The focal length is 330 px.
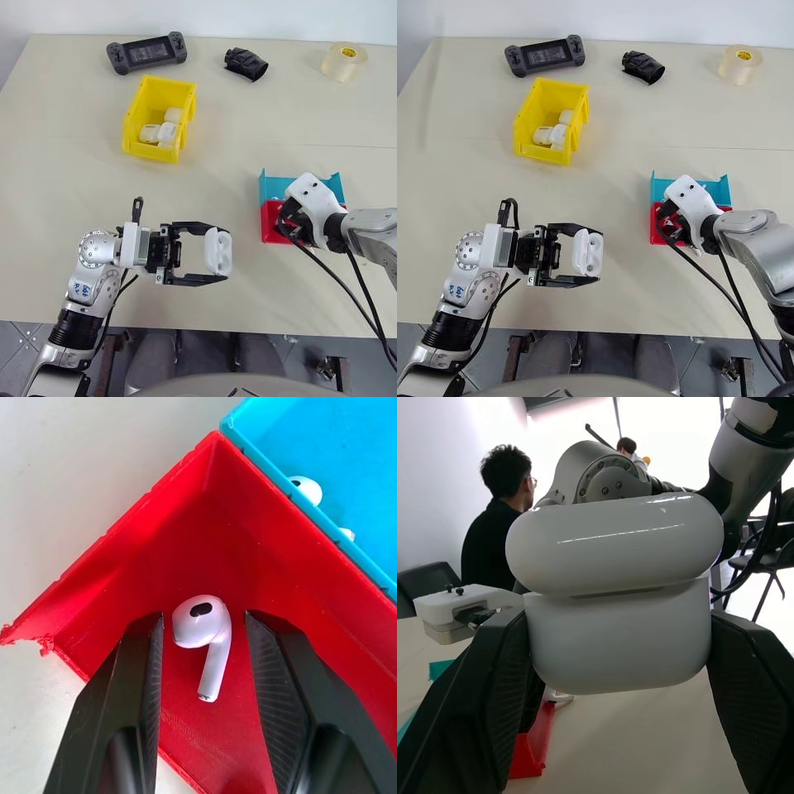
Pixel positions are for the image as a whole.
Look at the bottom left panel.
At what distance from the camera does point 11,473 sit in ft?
0.378

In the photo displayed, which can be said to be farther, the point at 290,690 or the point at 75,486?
the point at 75,486

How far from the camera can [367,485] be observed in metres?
0.138

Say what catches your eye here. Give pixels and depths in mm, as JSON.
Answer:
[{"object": "earbuds", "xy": [201, 629], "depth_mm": 100}, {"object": "red tray", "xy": [176, 530], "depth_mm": 115}, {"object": "blue tray", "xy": [374, 472], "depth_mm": 139}]

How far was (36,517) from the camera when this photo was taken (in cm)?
11.4

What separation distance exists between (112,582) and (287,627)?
6.0 centimetres

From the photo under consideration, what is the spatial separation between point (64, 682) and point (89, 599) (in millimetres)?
28

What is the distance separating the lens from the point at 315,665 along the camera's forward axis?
0.068 metres

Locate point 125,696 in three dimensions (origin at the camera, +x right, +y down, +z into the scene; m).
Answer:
(-0.014, 0.019, 0.062)

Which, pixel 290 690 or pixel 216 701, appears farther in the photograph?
pixel 216 701

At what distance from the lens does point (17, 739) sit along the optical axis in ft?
0.338

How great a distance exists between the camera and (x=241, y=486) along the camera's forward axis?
99mm

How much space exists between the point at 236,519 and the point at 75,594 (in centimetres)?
6.1

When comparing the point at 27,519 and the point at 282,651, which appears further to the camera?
the point at 27,519

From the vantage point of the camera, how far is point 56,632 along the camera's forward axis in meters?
0.104

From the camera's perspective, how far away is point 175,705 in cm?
10.7

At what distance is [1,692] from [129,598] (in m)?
0.051

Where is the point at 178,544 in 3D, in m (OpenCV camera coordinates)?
(-0.007, -0.018, 0.114)
